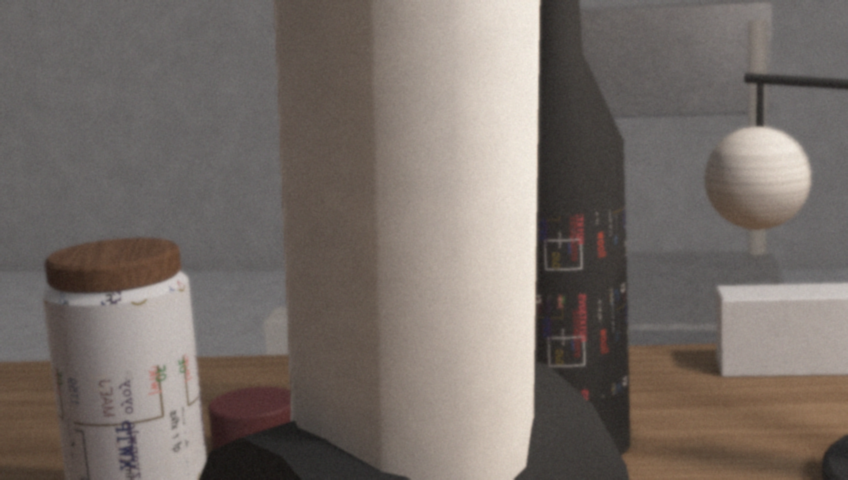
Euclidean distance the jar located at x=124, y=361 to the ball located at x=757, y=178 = 34.6 centimetres
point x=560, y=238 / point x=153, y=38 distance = 341.3 centimetres
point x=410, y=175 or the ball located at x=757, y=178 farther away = the ball located at x=757, y=178
